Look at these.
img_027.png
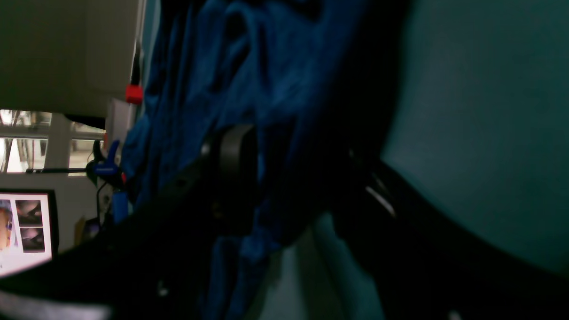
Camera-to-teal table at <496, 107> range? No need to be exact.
Around 3 inches.
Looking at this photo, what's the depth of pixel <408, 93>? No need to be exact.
It's about 4 inches away.
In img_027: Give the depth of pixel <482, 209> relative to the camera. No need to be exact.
Somewhere near 3 inches.
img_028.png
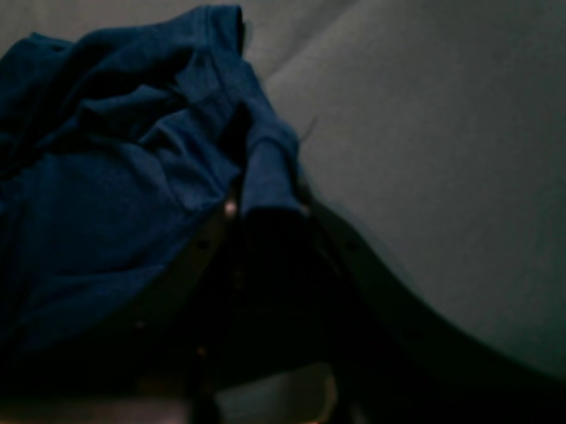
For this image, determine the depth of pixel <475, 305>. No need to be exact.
About 5 inches from the camera.
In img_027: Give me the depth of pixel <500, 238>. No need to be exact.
Somewhere near 3 inches.
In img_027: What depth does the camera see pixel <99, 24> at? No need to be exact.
It's roughly 24 inches from the lens.
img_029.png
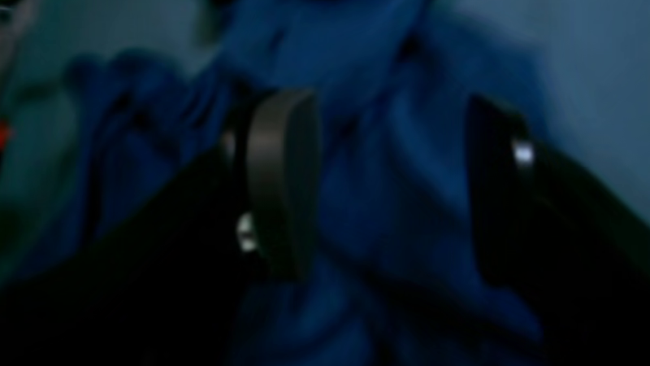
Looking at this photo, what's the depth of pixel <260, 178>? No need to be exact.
It's about 3 inches away.
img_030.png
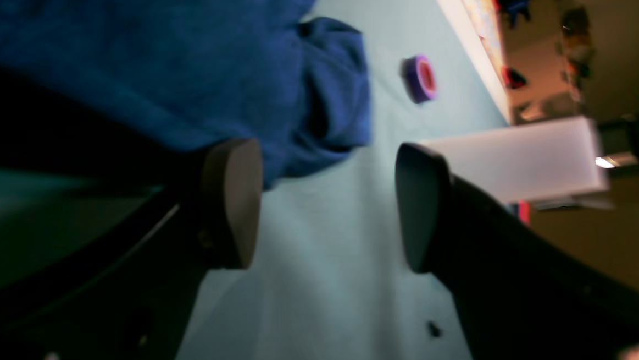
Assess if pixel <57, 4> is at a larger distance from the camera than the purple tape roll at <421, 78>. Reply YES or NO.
NO
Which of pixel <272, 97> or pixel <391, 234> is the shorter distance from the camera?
Pixel <272, 97> is nearer the lens.
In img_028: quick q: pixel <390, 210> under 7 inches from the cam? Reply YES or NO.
YES
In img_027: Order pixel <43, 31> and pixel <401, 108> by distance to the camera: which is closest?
Pixel <401, 108> is closer to the camera.
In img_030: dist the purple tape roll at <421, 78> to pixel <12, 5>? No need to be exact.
About 13 inches apart.
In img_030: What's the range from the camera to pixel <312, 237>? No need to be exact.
It's 7 inches away.
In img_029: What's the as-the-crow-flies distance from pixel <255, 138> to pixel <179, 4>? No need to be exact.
I get 11 inches.
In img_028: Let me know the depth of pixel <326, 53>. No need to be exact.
The depth is 6 inches.
